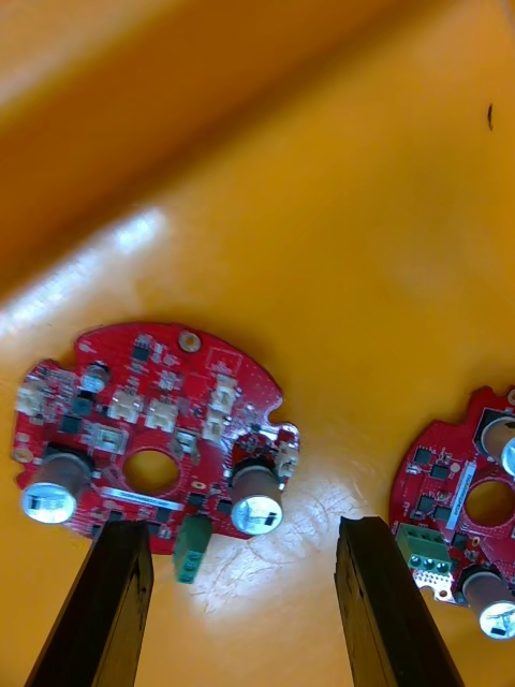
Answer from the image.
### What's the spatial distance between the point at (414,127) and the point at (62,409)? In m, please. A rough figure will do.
0.14 m

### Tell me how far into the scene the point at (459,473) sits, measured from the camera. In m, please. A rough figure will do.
0.16 m

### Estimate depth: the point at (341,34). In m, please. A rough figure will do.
0.12 m

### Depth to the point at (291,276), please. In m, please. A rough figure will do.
0.14 m

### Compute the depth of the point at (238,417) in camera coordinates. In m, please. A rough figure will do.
0.14 m

